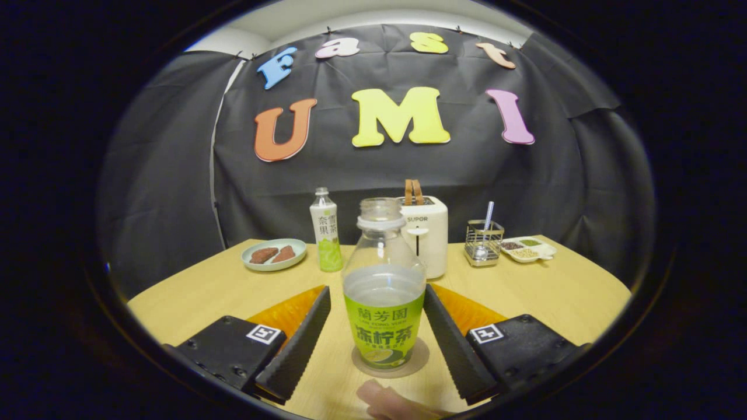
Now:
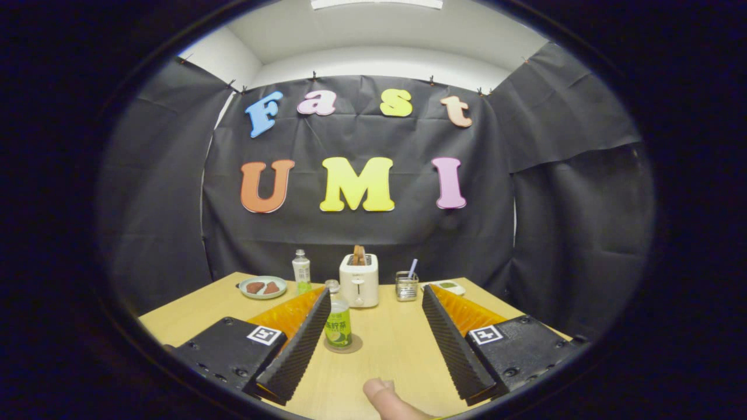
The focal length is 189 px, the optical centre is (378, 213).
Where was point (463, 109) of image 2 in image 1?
[502, 54]
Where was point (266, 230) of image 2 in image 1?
[284, 181]
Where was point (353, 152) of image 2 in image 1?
[388, 84]
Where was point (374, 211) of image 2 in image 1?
[425, 143]
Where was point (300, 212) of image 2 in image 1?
[327, 151]
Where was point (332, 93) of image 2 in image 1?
[353, 39]
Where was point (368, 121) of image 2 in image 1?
[401, 57]
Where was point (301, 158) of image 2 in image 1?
[325, 96]
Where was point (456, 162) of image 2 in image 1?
[513, 96]
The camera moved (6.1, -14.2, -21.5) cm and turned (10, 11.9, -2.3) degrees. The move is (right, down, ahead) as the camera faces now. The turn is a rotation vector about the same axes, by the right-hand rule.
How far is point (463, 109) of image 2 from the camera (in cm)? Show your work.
In image 1: (502, 54)
Lens distortion: too large to triangulate
Estimated depth ≈ 93.5 cm
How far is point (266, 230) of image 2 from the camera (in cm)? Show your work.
In image 1: (284, 181)
Lens distortion: too large to triangulate
Estimated depth ≈ 78.6 cm
